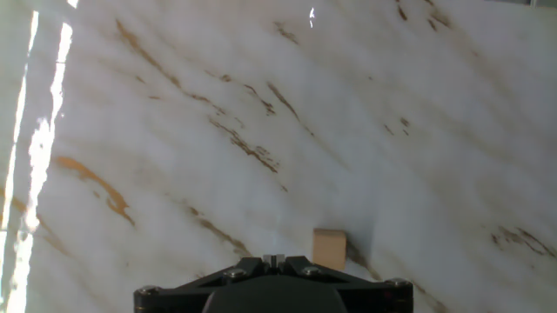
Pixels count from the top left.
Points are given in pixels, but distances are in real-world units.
The Euclidean distance from the spot at pixel [437, 241] to the spot at pixel [173, 161] measures 272 mm.
The Euclidean distance from the spot at pixel [23, 56] to the spot at pixel [218, 267] measures 300 mm.
The Euclidean distance from the spot at pixel [117, 37] to the spot at pixel [43, 123] measures 118 mm.
